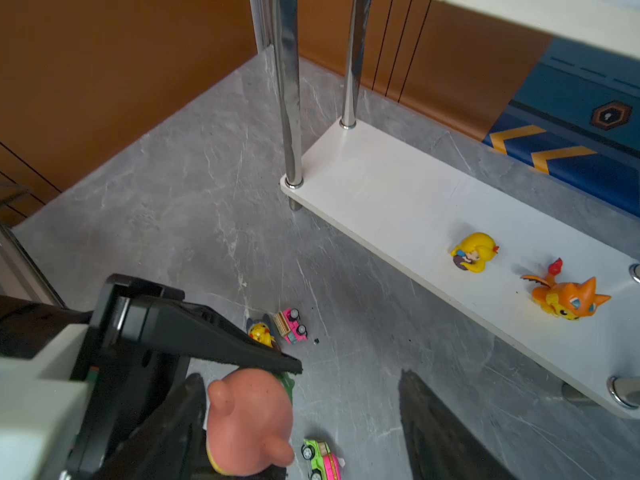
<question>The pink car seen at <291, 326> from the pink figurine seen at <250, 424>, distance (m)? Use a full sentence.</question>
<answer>The direct distance between the pink car seen at <291, 326> and the pink figurine seen at <250, 424> works out to 0.258 m.</answer>
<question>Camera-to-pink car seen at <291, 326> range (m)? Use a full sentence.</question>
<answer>Measured from the camera, the pink car seen at <291, 326> is 0.374 m away.</answer>
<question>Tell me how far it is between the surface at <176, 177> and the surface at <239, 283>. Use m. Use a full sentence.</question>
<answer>The direct distance between the surface at <176, 177> and the surface at <239, 283> works out to 0.253 m.</answer>
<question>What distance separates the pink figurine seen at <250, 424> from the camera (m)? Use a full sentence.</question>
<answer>The distance from the camera to the pink figurine seen at <250, 424> comes out to 0.118 m.</answer>
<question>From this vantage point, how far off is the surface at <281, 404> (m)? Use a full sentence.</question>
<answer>From the lens, the surface at <281, 404> is about 0.127 m away.</answer>
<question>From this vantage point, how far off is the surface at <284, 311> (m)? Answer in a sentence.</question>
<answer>The distance from the camera to the surface at <284, 311> comes out to 0.384 m.</answer>
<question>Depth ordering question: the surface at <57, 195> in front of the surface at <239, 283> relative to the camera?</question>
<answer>no</answer>
